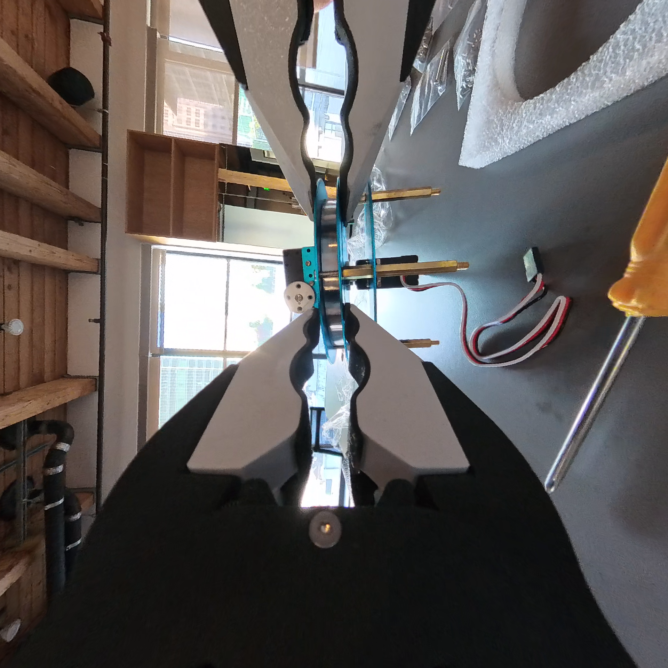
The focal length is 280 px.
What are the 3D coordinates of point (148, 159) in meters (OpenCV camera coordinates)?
(-1.922, -1.807, 2.896)

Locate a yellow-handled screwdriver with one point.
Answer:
(647, 260)

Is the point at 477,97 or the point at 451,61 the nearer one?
the point at 477,97

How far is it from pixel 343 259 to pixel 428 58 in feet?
0.76

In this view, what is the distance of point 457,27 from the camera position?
20.5cm

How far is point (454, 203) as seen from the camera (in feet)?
0.65

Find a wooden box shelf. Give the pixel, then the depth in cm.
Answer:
[169, 188], 296.4 cm

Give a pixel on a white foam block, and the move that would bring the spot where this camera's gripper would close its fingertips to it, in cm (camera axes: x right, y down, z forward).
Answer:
[560, 90], offset (8.9, -8.0, -4.4)

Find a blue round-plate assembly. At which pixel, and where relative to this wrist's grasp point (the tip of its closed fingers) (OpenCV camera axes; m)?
[331,274], offset (-0.001, -0.016, -0.008)

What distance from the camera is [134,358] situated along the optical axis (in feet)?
10.02

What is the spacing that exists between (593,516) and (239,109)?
435.3 cm

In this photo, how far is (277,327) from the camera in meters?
3.63

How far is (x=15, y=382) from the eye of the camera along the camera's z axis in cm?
235.2

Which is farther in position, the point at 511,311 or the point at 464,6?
the point at 464,6

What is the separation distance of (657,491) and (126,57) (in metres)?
4.46

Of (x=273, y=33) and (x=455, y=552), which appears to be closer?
(x=455, y=552)

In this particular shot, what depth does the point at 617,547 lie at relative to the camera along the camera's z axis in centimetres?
9.4

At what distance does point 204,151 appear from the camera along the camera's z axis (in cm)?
285.9

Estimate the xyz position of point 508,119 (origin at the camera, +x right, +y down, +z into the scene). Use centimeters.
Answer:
(8.4, -10.3, 13.5)

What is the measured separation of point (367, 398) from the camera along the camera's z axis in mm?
81

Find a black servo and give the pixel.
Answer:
[387, 260]

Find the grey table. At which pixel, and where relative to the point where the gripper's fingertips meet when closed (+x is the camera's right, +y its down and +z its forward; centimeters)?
(557, 411), offset (9.4, 4.7, -3.6)

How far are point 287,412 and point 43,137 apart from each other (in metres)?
3.96
